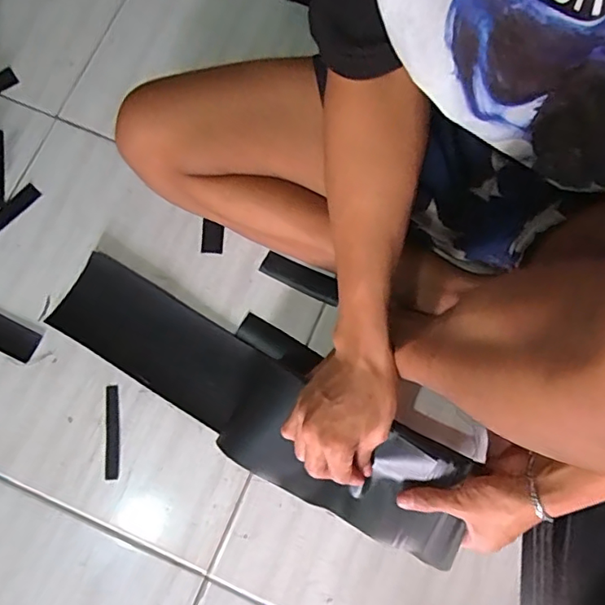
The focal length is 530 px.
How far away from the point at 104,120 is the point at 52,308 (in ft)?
0.792

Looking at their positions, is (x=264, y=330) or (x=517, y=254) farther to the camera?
(x=264, y=330)

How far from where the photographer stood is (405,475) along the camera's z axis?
0.489 meters

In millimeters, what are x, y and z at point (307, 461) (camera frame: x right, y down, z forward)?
(4, 140, 466)

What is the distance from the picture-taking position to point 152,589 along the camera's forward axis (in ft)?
1.790

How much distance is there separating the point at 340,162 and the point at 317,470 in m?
0.261

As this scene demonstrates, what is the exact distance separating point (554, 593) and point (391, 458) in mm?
208

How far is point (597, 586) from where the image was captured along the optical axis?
1.668 feet

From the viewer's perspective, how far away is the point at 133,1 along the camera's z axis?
0.689 m

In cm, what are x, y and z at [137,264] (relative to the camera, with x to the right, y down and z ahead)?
(-19.3, -4.5, 61.8)

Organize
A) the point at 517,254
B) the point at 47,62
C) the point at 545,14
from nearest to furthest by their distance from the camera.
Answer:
the point at 545,14, the point at 517,254, the point at 47,62

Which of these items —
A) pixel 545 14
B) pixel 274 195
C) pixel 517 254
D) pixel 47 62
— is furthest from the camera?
pixel 47 62

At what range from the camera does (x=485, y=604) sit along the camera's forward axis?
0.535 metres

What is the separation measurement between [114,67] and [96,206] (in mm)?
187

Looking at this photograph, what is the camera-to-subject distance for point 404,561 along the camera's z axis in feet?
1.794

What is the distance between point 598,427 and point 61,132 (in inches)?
26.25

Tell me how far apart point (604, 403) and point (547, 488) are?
11.09 inches

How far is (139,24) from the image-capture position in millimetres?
683

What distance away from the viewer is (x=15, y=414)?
586 millimetres

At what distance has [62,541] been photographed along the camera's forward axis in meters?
0.553

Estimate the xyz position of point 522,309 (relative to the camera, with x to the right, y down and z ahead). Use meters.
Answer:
(0.105, 0.003, 0.251)

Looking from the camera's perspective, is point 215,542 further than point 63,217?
No

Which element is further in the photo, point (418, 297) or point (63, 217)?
point (63, 217)
